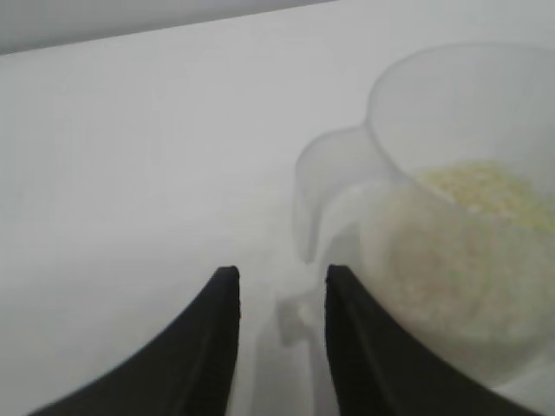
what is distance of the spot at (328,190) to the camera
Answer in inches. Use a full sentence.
The picture puts the spot at (328,190) at a depth of 7.8 inches.
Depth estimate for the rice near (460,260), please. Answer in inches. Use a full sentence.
The range from the camera to the rice near (460,260) is 6.7 inches.
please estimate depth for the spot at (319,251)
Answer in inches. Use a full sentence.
The distance between the lens and the spot at (319,251) is 6.8 inches.
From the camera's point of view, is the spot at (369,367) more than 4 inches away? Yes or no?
No.
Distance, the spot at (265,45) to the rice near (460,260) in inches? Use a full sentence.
The rice near (460,260) lies at a distance from the spot at (265,45) of about 7.5 inches.
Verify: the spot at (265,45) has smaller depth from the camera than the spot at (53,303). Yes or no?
No.
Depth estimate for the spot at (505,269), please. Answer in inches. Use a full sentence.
The z-distance from the camera to the spot at (505,269) is 6.6 inches.
